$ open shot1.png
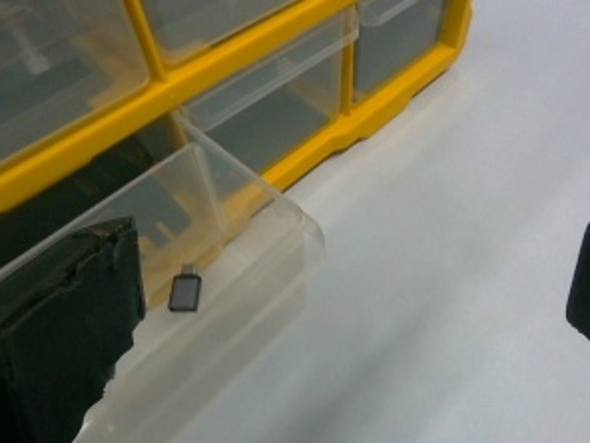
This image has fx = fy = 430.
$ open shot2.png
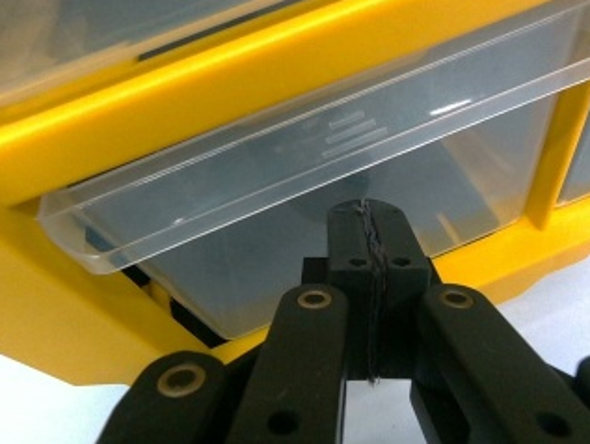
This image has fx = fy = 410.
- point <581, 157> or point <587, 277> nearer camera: Point <581, 157>.
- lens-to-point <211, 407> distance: 54mm.
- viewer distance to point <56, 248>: 77mm.
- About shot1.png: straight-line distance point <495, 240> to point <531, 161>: 80mm.
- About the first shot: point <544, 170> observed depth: 297mm.
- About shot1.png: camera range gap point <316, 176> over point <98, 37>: 149mm.
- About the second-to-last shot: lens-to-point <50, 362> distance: 64mm.
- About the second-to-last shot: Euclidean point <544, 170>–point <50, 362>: 320mm.
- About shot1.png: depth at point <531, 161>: 303mm.
